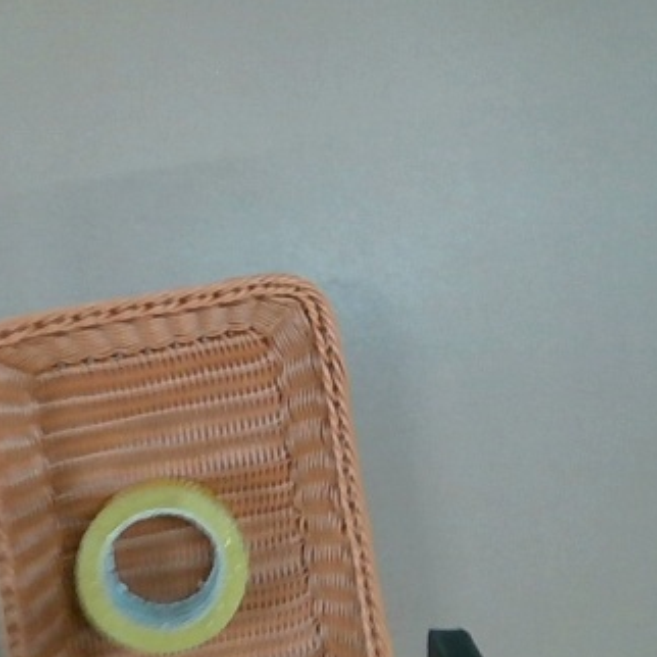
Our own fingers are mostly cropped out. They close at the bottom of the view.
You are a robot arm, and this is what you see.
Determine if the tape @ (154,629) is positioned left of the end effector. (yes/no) yes
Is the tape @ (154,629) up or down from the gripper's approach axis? down
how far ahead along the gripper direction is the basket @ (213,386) 0.402 metres
